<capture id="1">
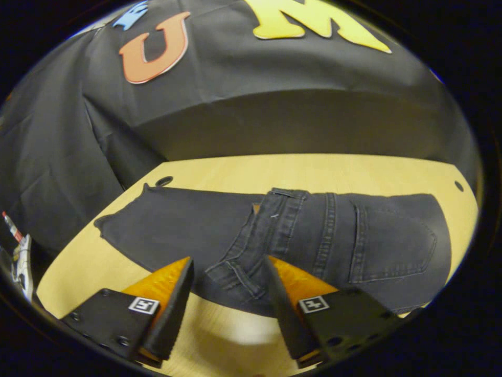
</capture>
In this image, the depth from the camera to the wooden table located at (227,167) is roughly 43.6cm.
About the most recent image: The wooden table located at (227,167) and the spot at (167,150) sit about 25.7cm from each other.
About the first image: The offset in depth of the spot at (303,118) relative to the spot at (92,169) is -17.6cm.
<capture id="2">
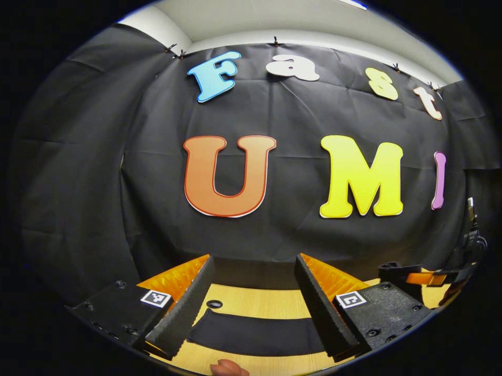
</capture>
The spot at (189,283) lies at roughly 9.0cm from the camera.
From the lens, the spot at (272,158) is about 51.9cm away.
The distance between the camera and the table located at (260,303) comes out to 46.2cm.
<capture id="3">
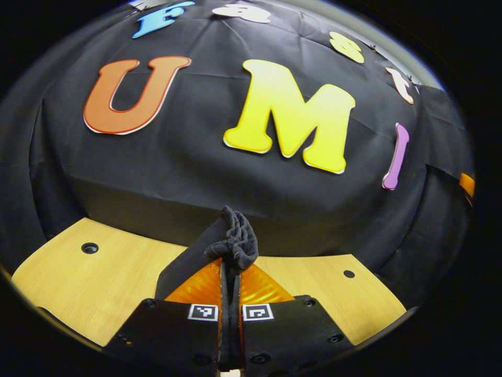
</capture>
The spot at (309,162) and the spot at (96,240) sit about 71.5cm from each other.
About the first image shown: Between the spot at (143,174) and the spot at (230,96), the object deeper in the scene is the spot at (143,174).
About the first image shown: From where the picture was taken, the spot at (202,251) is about 20.3cm away.
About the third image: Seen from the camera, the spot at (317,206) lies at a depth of 46.2cm.
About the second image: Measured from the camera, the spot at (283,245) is 48.2cm away.
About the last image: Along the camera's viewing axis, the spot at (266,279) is 10.0cm out.
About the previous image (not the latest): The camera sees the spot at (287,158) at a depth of 51.5cm.
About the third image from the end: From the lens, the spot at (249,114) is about 37.4cm away.
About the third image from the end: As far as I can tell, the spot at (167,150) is 51.7cm from the camera.
